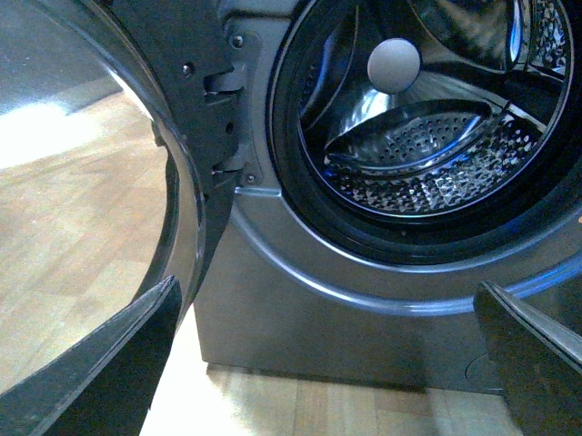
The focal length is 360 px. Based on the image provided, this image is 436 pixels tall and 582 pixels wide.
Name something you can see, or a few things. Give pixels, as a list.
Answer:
- washing machine (300, 318)

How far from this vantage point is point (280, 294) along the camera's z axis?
53.1cm

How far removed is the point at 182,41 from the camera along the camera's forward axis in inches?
10.58

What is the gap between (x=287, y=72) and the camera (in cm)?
36.2

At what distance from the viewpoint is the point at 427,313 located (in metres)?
0.516

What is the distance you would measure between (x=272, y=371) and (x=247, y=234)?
1.059 feet

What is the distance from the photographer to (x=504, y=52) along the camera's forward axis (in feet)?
2.479

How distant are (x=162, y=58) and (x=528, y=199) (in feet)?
1.445

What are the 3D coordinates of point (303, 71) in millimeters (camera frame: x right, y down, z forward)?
(13, -153, 365)

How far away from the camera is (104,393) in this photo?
6.6 centimetres

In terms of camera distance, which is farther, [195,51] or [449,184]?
[449,184]

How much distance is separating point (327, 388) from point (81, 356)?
638 mm

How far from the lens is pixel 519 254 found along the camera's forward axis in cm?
45.4

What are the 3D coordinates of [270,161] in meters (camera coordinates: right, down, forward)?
(-0.023, -0.072, 0.423)

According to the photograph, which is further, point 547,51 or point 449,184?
point 449,184

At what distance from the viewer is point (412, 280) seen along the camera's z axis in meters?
0.498

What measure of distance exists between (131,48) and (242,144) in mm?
179

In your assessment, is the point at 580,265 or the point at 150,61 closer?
the point at 150,61
